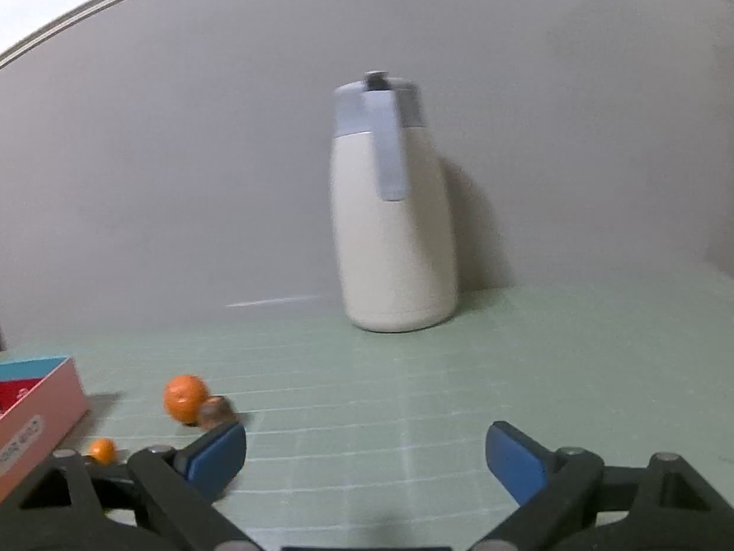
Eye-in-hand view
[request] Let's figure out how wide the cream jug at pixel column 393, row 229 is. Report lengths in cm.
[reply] 12.7
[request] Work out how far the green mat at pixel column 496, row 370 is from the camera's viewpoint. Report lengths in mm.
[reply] 361
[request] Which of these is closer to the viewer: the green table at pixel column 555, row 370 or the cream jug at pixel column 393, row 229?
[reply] green table
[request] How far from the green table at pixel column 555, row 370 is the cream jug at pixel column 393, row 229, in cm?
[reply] 20.5
